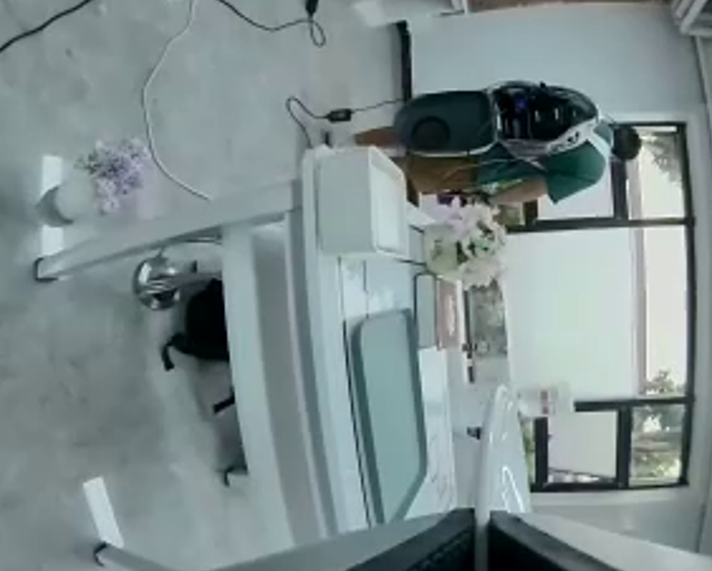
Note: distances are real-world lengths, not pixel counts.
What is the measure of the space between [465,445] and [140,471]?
1160 mm

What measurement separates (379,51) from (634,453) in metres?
4.352

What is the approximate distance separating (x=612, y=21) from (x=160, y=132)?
3741mm

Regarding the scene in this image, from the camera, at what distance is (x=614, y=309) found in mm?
2908

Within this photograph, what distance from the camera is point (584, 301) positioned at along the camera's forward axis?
3.027 m

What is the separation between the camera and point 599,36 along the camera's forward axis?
269.5 cm

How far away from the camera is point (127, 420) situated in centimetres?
106.0

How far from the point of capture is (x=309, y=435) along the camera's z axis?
0.511m

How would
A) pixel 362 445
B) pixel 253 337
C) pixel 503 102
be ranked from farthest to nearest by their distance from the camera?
pixel 503 102 → pixel 253 337 → pixel 362 445

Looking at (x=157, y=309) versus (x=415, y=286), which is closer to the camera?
(x=415, y=286)

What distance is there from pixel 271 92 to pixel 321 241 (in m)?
1.568

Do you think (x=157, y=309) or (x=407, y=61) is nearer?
(x=157, y=309)

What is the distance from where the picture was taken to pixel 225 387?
1412 mm

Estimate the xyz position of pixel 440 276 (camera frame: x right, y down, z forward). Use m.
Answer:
(0.190, -0.022, 0.859)

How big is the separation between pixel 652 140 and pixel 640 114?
33.3cm

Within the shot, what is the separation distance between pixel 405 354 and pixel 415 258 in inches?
8.85

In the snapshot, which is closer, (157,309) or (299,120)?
(157,309)

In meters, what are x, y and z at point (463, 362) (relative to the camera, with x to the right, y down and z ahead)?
(0.941, 0.692, 3.267)

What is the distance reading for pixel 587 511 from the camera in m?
2.608

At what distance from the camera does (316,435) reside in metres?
0.506

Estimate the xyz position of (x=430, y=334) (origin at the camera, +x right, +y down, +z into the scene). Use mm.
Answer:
(150, 101, 772)

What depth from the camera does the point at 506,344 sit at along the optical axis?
335.7cm

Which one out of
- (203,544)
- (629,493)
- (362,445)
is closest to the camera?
(362,445)
